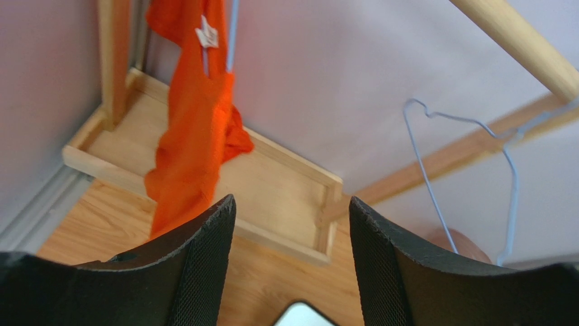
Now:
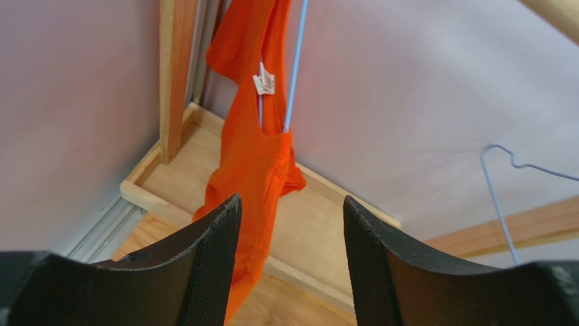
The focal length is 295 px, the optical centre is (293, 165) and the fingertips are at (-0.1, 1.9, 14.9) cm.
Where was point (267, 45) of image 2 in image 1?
[207, 1]
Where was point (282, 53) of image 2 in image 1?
[222, 6]
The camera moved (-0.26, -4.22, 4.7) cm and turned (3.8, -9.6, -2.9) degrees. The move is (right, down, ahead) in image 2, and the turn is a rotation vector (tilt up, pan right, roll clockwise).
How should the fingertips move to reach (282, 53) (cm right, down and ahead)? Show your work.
Match in image 1: (222, 6)
Lens distortion: small
With the camera's turn undone = (222, 6) rotated by (-3.8, 9.6, 2.9) degrees = (281, 32)
Disparity in y = 32 - 53 = -21 px
Pixels from centre = 32 - 165 = -133 px
Depth = (focal length × move down - pixels from centre × move ahead) / disparity = (295 × (-4.22) - (-133) × 4.7) / (-21) = (-1244.9 - (-625.1)) / (-21) = -619.8 / (-21) = 29.5 cm
Right of the camera ≈ -1.2 cm
Down from the camera ≈ -11.4 cm
From the fingertips = (right, down, depth) - fingertips = (-1.2, -11.4, 29.5) - (-0.1, 1.9, 14.9) = (-1.1, -13.3, 14.6) cm
Is that point where the fingertips would close? no
